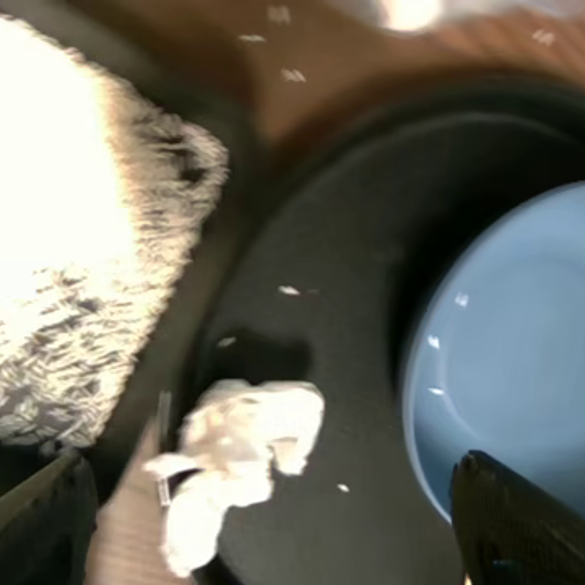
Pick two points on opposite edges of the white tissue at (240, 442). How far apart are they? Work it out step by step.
Actual size ≈ 9.0 cm
Edge pixels: (166, 515), (304, 382)
Apparent size = √((304 − 166)² + (515 − 382)²) = 192 px
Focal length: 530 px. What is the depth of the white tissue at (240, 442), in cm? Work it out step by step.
Depth = focal length × actual size ÷ apparent size = 530 × 9.0 ÷ 192 = 24.8 cm
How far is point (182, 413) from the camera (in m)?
0.247
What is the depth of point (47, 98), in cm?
21.4
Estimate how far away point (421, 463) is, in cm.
26.9
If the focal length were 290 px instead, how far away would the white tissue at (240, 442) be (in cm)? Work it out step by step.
Depth = focal length × actual size ÷ apparent size = 290 × 9.0 ÷ 192 = 13.6 cm
